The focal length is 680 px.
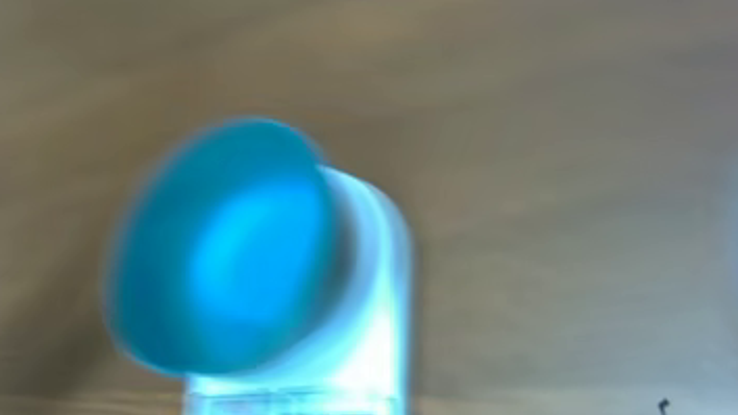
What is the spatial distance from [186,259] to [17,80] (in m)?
0.472

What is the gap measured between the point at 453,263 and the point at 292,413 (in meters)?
0.138

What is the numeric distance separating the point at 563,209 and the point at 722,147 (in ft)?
0.287

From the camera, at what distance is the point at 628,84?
44.0 centimetres

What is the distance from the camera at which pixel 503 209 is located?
1.442ft

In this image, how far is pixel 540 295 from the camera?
0.403 m

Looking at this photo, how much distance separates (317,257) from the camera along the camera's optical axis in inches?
14.19

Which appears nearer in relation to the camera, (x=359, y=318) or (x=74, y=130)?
(x=359, y=318)

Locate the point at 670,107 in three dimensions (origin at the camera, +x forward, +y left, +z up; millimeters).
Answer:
(421, -174, 58)

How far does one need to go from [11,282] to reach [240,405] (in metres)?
0.371

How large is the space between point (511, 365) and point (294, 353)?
0.122 metres

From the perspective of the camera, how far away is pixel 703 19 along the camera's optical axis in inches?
17.21

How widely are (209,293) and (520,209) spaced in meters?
0.216

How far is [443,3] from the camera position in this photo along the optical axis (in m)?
0.548

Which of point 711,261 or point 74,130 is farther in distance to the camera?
point 74,130

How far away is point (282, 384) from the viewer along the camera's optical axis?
16.81 inches

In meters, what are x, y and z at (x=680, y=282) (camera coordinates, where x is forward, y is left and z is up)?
(0.372, -0.160, -0.040)

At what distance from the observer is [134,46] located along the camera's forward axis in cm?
71.6

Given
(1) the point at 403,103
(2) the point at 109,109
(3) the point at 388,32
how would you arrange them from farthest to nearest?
(2) the point at 109,109, (3) the point at 388,32, (1) the point at 403,103

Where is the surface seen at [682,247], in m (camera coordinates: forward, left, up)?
(0.380, -0.164, -0.021)

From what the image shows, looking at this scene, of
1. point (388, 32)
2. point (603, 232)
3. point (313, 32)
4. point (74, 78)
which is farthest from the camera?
point (74, 78)

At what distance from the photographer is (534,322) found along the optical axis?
1.301 ft

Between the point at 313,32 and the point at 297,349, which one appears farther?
the point at 313,32
